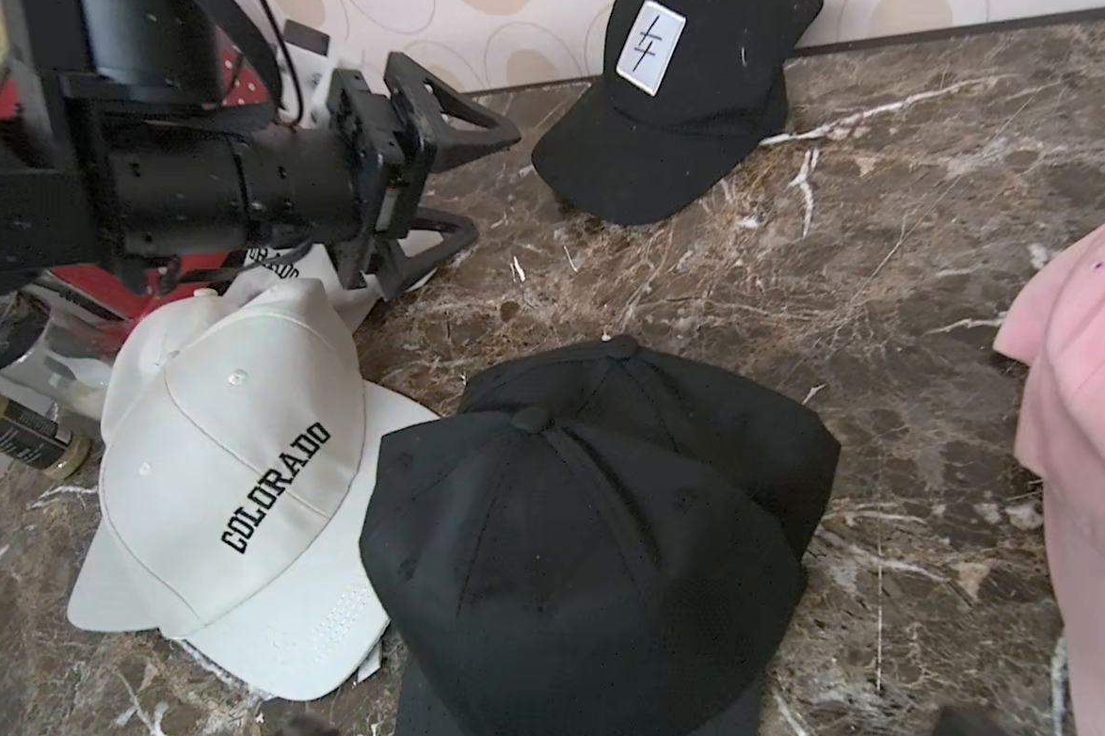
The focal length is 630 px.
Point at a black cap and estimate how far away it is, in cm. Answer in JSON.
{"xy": [683, 100], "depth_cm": 43.0}
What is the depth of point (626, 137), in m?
0.45
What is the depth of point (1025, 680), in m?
0.25
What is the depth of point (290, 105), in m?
0.38
